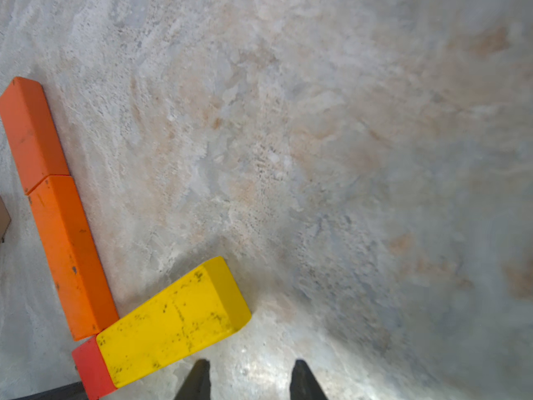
Give the straight-line distance between the redder orange bar near (33, 132) and the tool tip.
[a] 0.18 meters [b] 0.33 meters
-> a
What side-to-side motion aligns the claw with the orange wooden bar near (72, 257)?
[a] right by 0.10 meters [b] left by 0.10 meters
-> b
how far ahead along the gripper direction is the orange wooden bar near (72, 257)
[a] 0.07 meters [b] 0.12 meters
-> a
